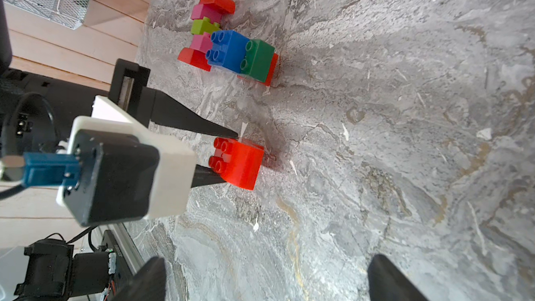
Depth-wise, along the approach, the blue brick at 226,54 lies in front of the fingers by 18 cm.
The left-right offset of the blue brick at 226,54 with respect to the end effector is 4 cm to the left.
